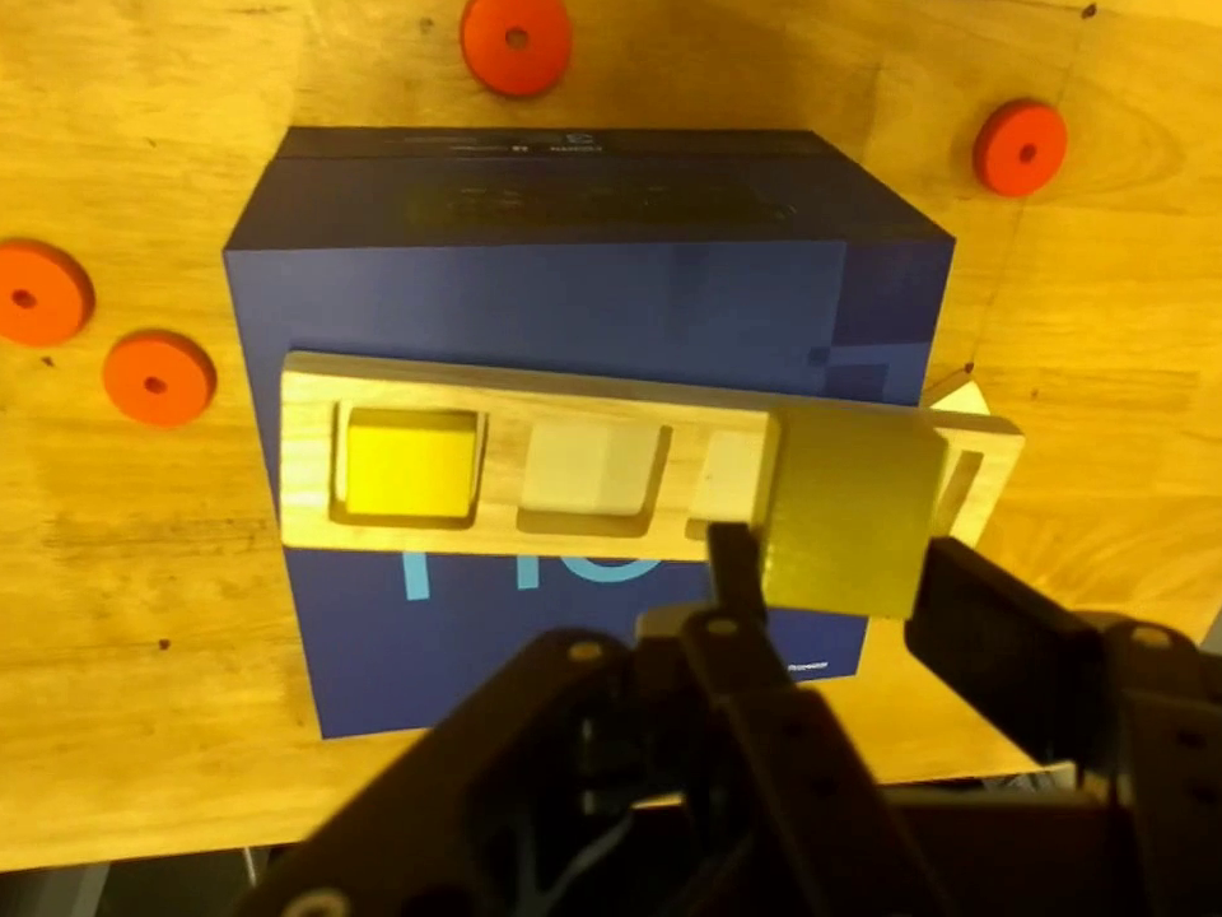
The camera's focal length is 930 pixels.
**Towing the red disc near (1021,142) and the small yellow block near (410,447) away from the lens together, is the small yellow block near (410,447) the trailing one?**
yes

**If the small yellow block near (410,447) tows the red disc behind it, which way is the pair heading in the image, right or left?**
left

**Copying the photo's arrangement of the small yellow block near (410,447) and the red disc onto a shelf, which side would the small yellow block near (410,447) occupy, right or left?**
left

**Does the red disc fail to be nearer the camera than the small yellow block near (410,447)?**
yes

